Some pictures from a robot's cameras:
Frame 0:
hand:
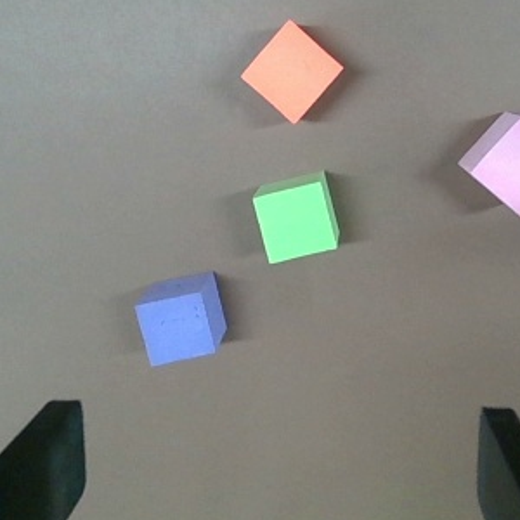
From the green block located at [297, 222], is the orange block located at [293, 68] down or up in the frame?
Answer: Up.
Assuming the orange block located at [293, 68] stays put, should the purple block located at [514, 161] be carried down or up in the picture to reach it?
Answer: Up.
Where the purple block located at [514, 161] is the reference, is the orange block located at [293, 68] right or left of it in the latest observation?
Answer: Left.
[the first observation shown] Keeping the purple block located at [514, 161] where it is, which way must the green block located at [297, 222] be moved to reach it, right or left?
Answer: Right.
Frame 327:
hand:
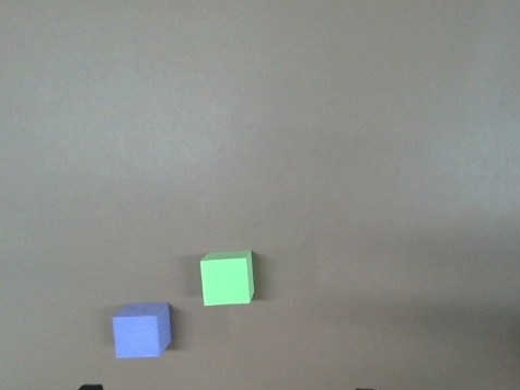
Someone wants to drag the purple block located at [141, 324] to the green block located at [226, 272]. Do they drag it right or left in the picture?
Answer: Right.
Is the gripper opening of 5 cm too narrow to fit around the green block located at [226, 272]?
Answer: Yes.
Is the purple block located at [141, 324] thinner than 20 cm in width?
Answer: Yes.
